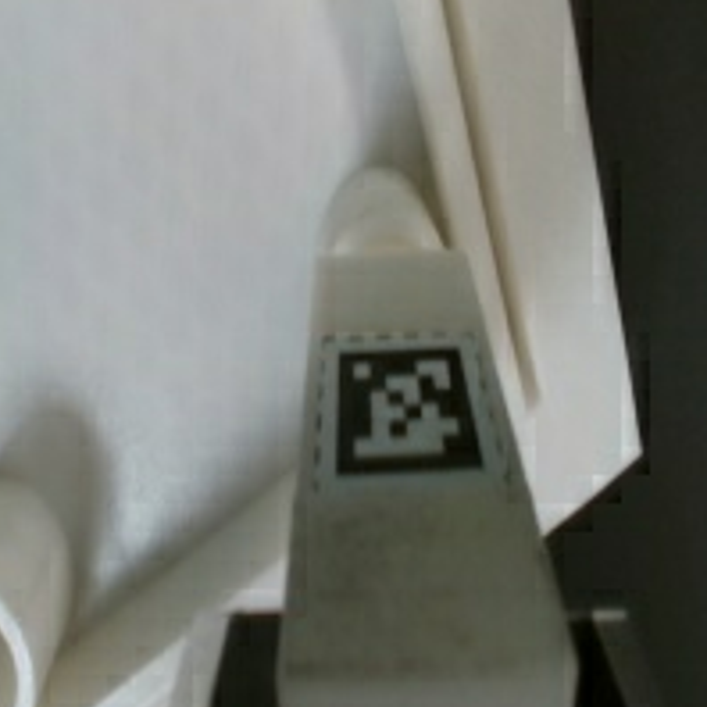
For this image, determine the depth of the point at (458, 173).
About 12.0 centimetres
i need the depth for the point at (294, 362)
About 15.4 centimetres
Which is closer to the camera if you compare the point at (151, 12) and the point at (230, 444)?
The point at (151, 12)
